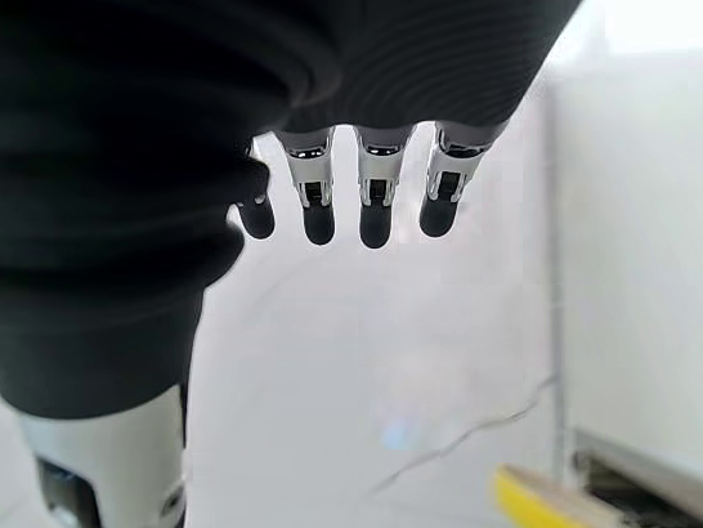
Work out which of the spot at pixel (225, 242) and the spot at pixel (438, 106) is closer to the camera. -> the spot at pixel (225, 242)
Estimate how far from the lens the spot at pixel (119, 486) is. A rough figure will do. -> about 6 cm
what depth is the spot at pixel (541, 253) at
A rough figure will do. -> about 71 cm
